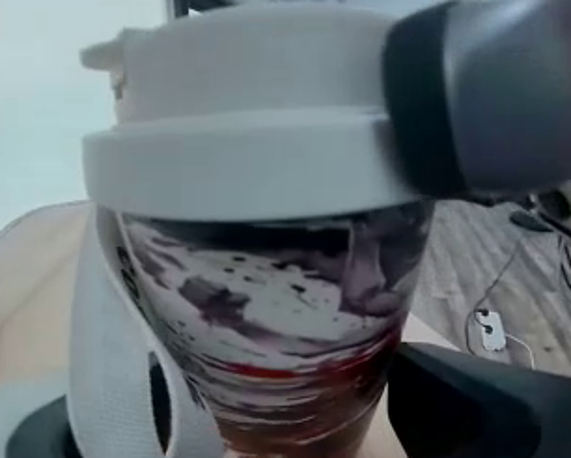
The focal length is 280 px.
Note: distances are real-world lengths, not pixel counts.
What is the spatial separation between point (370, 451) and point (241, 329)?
14.4 cm

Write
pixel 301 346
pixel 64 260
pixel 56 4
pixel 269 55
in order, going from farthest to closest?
1. pixel 56 4
2. pixel 64 260
3. pixel 301 346
4. pixel 269 55

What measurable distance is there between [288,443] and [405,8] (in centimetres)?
347.4

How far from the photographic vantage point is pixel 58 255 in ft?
1.266

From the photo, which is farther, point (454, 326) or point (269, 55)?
point (454, 326)

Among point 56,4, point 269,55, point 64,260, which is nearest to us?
point 269,55

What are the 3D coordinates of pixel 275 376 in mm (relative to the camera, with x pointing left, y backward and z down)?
(3, -69, 38)

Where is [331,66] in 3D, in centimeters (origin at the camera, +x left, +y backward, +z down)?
(-0.8, -4.5, -2.8)

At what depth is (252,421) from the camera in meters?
0.081

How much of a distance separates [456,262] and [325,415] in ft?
6.012

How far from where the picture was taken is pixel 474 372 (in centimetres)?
6.5

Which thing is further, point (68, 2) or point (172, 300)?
point (68, 2)

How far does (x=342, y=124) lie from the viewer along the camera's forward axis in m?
0.041

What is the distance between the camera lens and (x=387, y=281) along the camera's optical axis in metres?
0.062

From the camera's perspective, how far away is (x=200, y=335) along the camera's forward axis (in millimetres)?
65

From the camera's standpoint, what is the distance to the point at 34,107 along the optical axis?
80.1 centimetres

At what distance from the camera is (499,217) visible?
85.31 inches

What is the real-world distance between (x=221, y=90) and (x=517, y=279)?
6.279 ft

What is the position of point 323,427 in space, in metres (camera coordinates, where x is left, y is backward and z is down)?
(-0.013, -0.084, 0.066)

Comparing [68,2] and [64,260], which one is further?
[68,2]

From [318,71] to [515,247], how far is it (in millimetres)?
2302

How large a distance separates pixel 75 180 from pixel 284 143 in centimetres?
136.2

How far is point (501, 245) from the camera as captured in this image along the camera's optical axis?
5.649 feet
